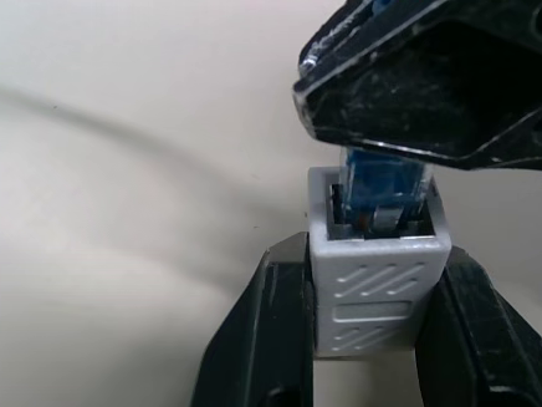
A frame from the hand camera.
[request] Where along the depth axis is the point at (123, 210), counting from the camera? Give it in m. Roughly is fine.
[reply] 0.13 metres
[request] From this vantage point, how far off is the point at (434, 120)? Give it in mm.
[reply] 59 millimetres
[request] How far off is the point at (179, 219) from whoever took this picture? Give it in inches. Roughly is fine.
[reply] 5 inches
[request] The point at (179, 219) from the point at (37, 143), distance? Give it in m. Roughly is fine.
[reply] 0.06 metres
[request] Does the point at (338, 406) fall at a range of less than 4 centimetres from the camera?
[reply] no
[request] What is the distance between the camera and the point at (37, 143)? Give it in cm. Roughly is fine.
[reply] 15 centimetres
